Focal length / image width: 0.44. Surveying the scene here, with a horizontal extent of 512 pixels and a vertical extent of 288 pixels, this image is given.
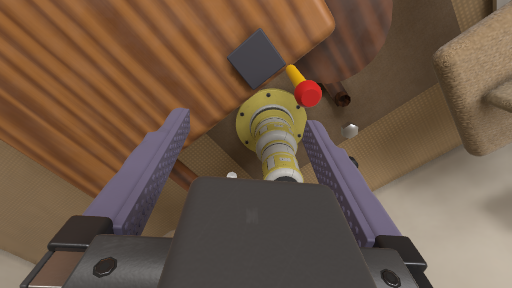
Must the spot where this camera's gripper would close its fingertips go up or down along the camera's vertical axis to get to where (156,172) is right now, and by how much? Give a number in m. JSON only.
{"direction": "down", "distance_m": 0.026}

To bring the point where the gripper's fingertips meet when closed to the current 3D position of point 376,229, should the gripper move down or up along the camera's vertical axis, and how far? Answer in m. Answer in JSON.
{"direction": "down", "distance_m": 0.044}

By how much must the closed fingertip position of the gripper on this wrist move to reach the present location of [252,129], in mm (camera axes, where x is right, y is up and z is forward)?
(-14, 68, 1157)

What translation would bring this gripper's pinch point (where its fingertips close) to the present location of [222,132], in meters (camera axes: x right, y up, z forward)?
(-0.199, 0.057, 1.270)

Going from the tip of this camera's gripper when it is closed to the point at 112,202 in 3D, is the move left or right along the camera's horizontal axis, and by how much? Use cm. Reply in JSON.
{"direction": "left", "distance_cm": 4.4}

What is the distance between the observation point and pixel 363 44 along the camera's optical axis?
55.3 cm

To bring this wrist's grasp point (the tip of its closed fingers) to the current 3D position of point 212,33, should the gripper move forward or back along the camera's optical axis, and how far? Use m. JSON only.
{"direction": "forward", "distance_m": 0.309}

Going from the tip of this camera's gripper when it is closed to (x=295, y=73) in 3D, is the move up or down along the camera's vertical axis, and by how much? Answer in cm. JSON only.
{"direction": "up", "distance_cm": 10.2}

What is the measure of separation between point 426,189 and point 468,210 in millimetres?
241

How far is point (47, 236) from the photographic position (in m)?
1.862

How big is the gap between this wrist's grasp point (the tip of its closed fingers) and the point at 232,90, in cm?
38.8

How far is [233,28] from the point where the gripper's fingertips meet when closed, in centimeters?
37.8

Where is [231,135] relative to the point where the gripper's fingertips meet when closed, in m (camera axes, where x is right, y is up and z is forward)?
(-0.145, 0.039, 1.282)

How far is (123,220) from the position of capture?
0.251 ft

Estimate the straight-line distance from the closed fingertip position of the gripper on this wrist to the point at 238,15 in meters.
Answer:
0.380

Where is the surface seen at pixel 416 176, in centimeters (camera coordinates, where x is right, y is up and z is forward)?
(109.0, -22.1, 160.0)

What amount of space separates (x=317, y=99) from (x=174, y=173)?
537mm

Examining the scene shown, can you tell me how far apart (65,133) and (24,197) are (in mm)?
1636

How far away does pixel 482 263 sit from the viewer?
110.0 cm

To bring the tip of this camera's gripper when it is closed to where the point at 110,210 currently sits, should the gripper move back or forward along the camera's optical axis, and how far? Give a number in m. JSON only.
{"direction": "back", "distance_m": 0.090}
